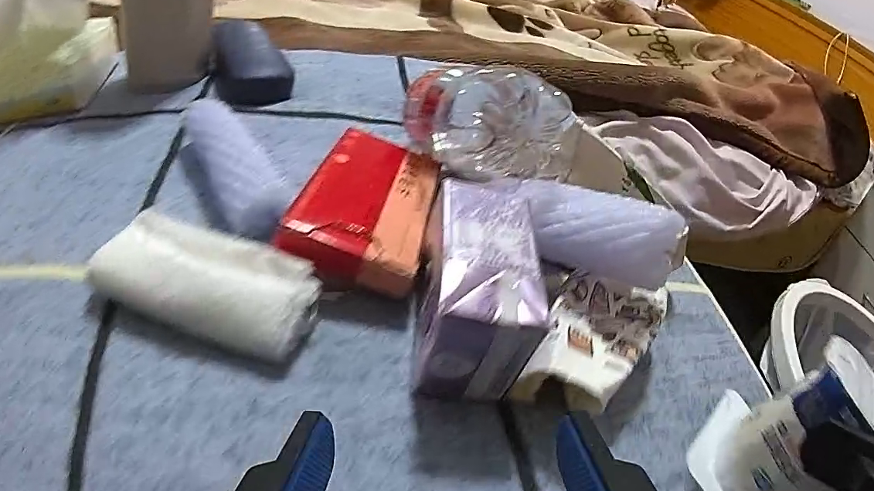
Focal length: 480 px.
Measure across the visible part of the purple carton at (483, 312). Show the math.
Real size ≈ 8.3 cm
Edge pixels: (473, 399), (498, 188)
Size in pixels = √((498 − 473)² + (399 − 188)²) = 212 px
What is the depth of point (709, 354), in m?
0.229
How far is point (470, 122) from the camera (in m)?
0.193
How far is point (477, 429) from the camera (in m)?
0.172
